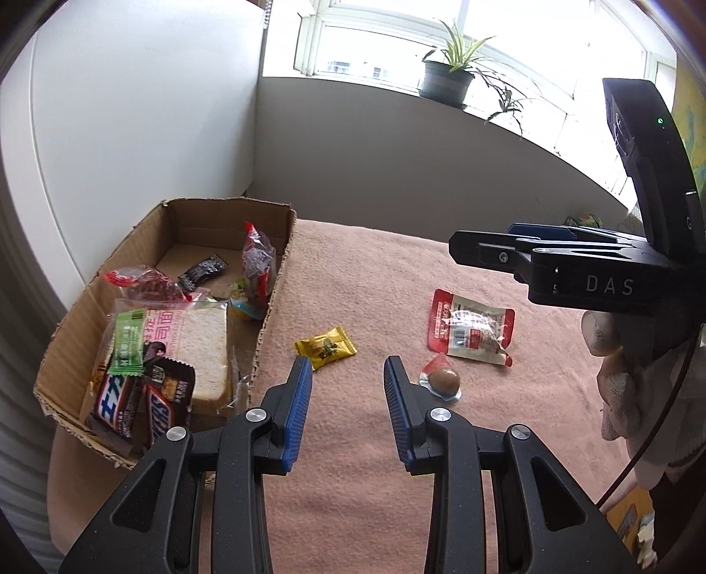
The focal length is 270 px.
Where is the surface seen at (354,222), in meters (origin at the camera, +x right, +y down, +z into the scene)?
(0.021, -0.219, 0.817)

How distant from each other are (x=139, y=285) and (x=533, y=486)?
10.02 inches

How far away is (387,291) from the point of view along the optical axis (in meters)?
0.290

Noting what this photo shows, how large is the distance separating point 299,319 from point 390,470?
0.152 m

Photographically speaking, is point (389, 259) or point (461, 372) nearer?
point (461, 372)

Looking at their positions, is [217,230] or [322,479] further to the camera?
[217,230]

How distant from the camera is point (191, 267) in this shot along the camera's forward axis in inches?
9.67

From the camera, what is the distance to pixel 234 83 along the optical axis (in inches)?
15.94

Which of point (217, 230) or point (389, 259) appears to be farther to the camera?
point (389, 259)

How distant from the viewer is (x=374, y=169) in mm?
699

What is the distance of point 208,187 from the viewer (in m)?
0.449

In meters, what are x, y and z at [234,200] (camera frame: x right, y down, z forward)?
(-0.120, -0.099, 0.259)

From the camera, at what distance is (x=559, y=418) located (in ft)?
0.647

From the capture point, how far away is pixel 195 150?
35.9cm

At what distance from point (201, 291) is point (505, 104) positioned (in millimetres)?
670

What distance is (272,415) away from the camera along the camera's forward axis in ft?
0.262

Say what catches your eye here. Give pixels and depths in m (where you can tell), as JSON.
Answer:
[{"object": "small black packet", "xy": [203, 270], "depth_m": 0.245}, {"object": "bagged bread slice", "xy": [199, 340], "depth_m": 0.169}, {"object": "green packet", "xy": [127, 342], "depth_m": 0.123}, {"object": "yellow candy packet", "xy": [325, 347], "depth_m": 0.218}, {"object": "red-tipped clear bag", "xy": [148, 285]}]

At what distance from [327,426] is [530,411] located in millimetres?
196
